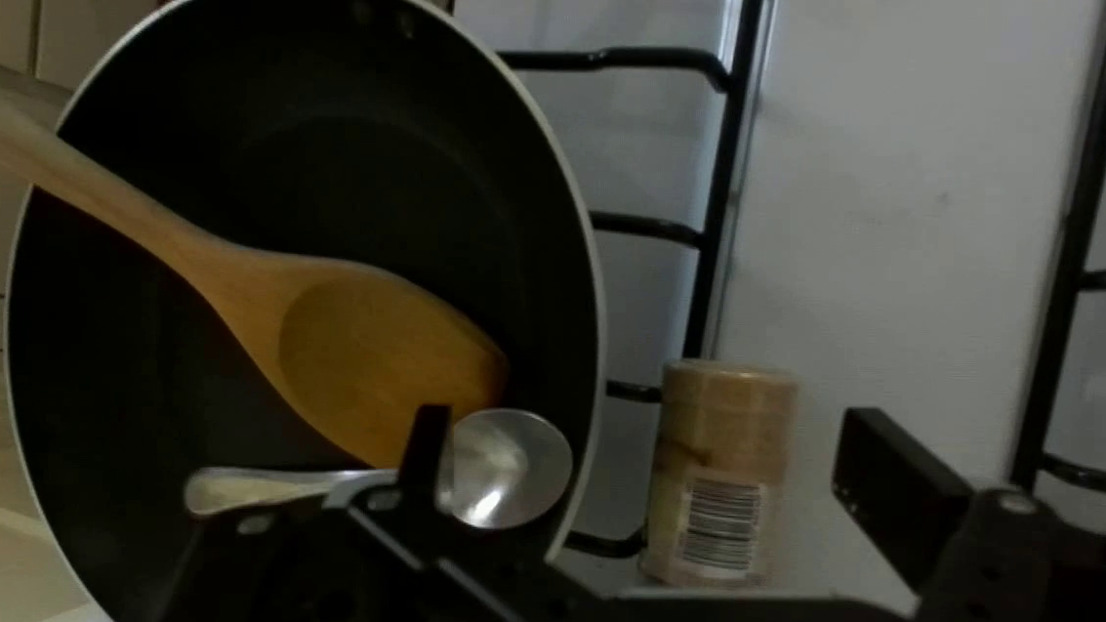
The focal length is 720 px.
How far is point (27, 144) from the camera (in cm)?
28.1
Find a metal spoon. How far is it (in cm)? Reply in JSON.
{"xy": [510, 464], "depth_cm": 24.4}
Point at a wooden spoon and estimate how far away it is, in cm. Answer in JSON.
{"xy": [374, 352], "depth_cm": 26.4}
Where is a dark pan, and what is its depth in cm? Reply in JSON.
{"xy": [346, 147], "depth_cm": 29.2}
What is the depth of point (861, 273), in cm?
25.8
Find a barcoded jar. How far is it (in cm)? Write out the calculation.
Position in the image: (724, 468)
Edges: (651, 467), (781, 485)
Size in pixels = sqrt((781 - 651)**2 + (485 - 467)**2) = 131 px
Physical size ~ 4.3 cm
Distance from the camera = focal length * physical size / size in pixels = 720 * 4.3 / 131 = 23.6 cm
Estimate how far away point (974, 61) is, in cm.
24.5
